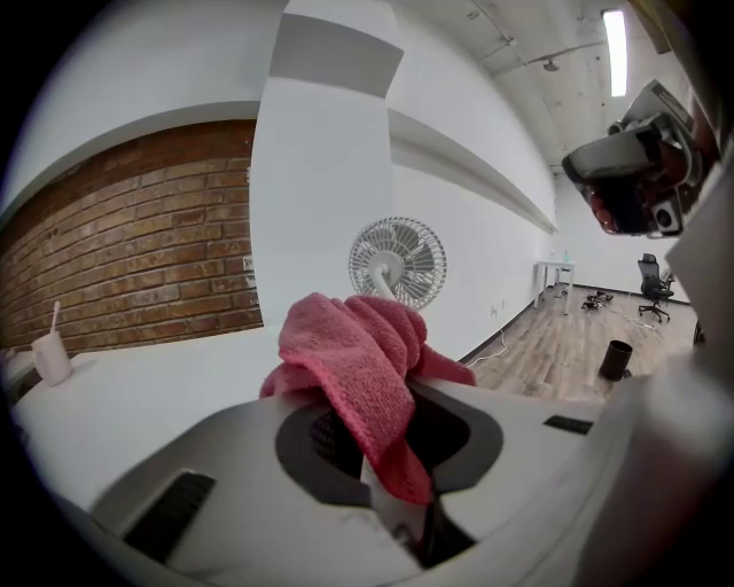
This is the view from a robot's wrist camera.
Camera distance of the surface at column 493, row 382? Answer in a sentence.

The distance between the lens and the surface at column 493, row 382 is 94.7 centimeters.

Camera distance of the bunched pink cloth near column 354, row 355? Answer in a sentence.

The distance between the lens and the bunched pink cloth near column 354, row 355 is 8.0 centimeters.

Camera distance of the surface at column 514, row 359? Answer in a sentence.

The distance between the lens and the surface at column 514, row 359 is 112.3 centimeters.

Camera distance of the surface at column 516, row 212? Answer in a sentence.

The distance between the lens and the surface at column 516, row 212 is 147.2 centimeters.

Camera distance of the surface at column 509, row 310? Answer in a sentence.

The distance between the lens and the surface at column 509, row 310 is 159.6 centimeters.

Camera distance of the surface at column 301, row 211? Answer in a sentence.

The distance between the lens and the surface at column 301, row 211 is 38.7 centimeters.

